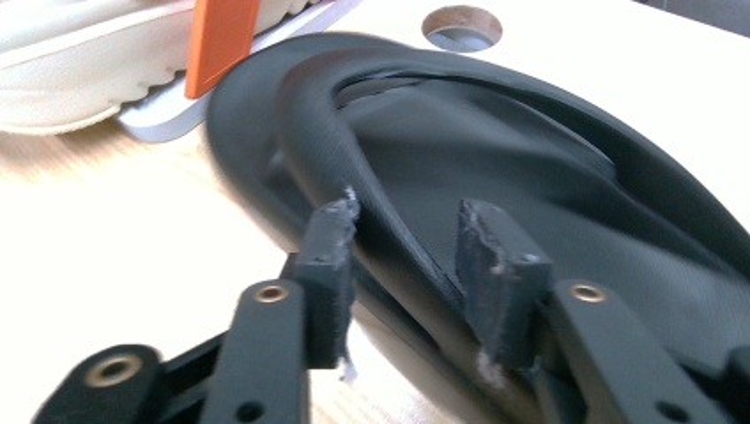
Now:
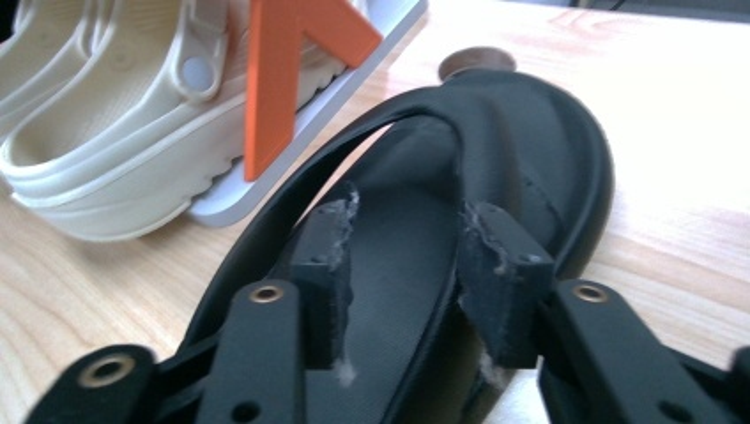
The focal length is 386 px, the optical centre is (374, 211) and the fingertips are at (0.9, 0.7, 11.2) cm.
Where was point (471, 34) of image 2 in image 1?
out of view
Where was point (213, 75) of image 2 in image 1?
out of view
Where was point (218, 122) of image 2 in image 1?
[162, 24]
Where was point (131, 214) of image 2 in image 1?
[45, 107]
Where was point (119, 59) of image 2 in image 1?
out of view
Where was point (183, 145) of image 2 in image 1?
[116, 40]
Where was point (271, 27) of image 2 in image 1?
out of view
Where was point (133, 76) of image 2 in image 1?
out of view
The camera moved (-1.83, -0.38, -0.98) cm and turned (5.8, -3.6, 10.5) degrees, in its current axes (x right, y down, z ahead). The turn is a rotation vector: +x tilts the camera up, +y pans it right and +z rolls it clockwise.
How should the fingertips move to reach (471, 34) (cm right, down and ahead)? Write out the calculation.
Same point in image 1: out of view, so can't triangulate
Estimated depth ~ 27.8 cm
Right of the camera ~ 7.1 cm
Down from the camera ~ -12.9 cm
From the fingertips = (right, down, depth) - fingertips = (7.1, -12.9, 27.8) - (0.9, 0.7, 11.2) = (6.2, -13.6, 16.6) cm
Is that point where the fingertips would close? no
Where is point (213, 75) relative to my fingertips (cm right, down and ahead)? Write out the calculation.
Same point in image 1: out of view, so can't triangulate
Estimated depth ~ 19.1 cm
Right of the camera = (x - centre x) * depth / focal length = (213 - 374) * 19.1 / 386 = -8.0 cm
Down from the camera = (y - centre y) * depth / focal length = (75 - 211) * 19.1 / 386 = -6.7 cm
From the fingertips = (right, down, depth) - fingertips = (-8.0, -6.7, 19.1) - (0.9, 0.7, 11.2) = (-8.9, -7.4, 7.9) cm
Is that point where the fingertips would close? no
